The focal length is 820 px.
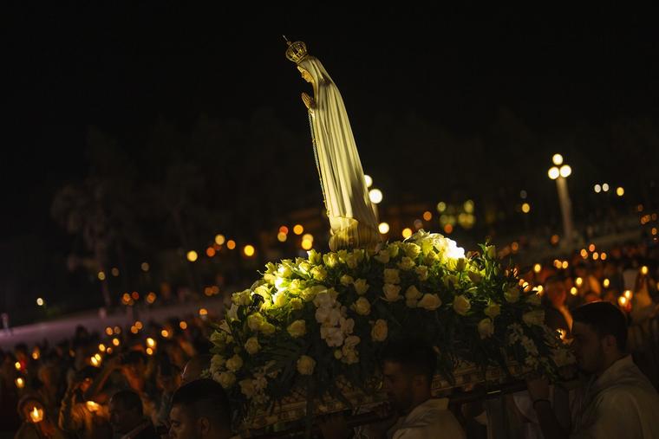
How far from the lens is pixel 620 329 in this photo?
16.9ft

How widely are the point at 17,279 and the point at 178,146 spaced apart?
17.7 m

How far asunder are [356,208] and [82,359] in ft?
26.9

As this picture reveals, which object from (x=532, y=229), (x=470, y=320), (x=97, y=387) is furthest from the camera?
(x=532, y=229)

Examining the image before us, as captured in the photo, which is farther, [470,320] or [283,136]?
[283,136]

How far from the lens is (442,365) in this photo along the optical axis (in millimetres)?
5316

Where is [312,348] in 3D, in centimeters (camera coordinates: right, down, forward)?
(-11, 85, 536)

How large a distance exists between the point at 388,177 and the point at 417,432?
65.5 m

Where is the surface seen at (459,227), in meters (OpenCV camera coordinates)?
(10.78, 0.65, 68.19)

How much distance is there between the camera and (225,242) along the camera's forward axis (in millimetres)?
61531

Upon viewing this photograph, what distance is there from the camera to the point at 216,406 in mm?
4746

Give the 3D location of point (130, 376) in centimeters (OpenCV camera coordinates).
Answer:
(-262, 207, 1080)

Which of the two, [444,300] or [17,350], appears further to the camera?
[17,350]

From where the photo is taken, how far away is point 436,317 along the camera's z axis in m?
5.48

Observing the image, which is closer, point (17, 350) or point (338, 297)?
point (338, 297)

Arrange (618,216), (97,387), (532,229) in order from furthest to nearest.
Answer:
(532,229) > (618,216) > (97,387)

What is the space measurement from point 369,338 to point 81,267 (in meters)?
63.3

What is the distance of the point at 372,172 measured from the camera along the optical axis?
69.3 m

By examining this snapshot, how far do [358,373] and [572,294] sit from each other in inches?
349

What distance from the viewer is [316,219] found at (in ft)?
227

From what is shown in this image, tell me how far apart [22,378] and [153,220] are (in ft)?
160

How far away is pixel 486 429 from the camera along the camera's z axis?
23.9 ft

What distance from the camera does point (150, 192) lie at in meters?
60.3
